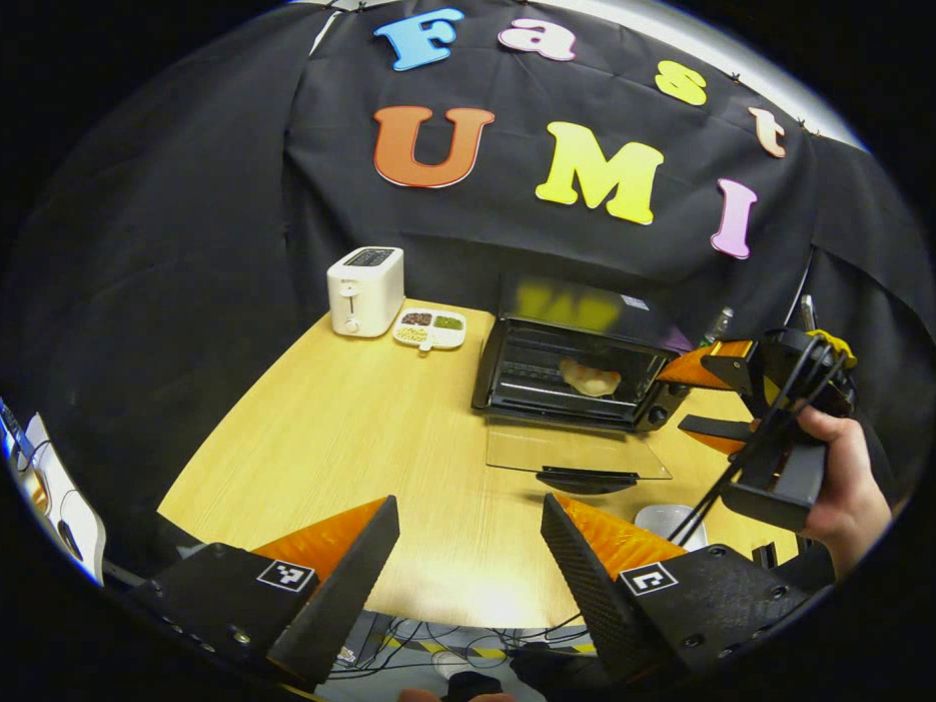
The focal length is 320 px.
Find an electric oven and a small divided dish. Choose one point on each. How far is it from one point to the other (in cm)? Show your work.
Electric oven: at (578, 371), depth: about 48.1 cm
Small divided dish: at (429, 327), depth: about 65.8 cm
Gap across the image: about 27.6 cm
Depth gap = 65.8 - 48.1 = 17.7 cm
Distance = sqrt(gap across the image^2 + depth gap^2) = sqrt(27.6^2 + 17.7^2) = 32.8 cm
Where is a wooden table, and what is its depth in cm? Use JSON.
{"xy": [362, 430], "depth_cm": 43.1}
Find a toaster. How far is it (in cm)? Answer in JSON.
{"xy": [365, 290], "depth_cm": 54.3}
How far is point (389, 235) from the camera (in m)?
0.753
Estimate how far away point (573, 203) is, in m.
0.702
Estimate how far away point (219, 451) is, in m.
0.333
